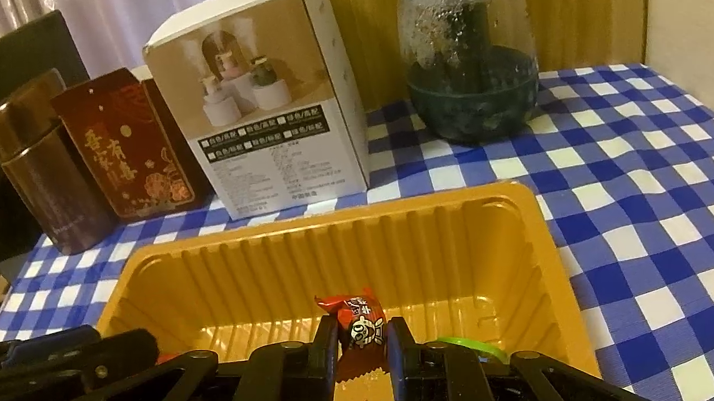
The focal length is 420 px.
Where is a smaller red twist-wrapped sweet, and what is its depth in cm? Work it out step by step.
Position in the image: (361, 315)
Endpoints: (347, 295), (365, 373)
Apparent span = sqrt((365 - 347)**2 + (373 - 295)**2) = 80 px
True span ~ 2.8 cm
Distance = focal length * true span / apparent span = 420 * 2.8 / 80 = 14.7 cm
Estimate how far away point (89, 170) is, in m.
0.367
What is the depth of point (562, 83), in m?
0.430
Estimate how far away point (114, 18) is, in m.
1.042
